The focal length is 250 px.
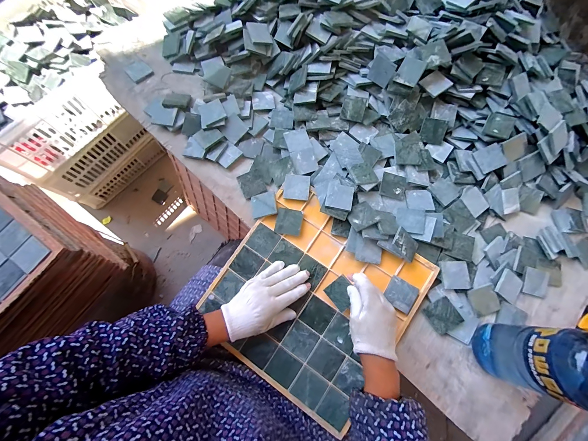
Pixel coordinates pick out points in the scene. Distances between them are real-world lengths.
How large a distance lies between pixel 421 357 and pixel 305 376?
20.0 cm

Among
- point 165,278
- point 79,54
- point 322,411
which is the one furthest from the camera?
point 165,278

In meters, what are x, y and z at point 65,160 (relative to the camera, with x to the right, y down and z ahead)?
(-0.589, -0.155, 0.643)

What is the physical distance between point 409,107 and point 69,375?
26.70 inches

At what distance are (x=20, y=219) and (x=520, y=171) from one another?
0.94 m

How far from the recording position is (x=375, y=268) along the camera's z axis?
17.92 inches

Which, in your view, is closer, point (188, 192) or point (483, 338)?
point (483, 338)

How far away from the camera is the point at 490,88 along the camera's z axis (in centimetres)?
52.0

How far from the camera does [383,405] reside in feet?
0.99

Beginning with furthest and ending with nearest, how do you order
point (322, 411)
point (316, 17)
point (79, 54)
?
point (79, 54)
point (316, 17)
point (322, 411)

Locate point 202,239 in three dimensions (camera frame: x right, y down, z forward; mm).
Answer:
(-348, 74, 951)

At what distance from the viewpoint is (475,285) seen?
1.492 feet

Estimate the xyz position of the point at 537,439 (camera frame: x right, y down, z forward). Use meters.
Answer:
(0.732, 0.661, 0.752)

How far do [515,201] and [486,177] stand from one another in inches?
2.91

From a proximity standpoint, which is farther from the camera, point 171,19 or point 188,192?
point 188,192

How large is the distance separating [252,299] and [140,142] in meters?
0.75

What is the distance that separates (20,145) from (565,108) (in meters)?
1.15

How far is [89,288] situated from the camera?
505 mm

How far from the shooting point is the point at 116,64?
543 mm

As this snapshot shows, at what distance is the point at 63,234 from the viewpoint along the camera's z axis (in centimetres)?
46.5

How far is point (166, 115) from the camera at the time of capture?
1.700ft

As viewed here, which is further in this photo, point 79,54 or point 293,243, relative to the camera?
point 79,54

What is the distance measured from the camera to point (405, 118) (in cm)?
53.0
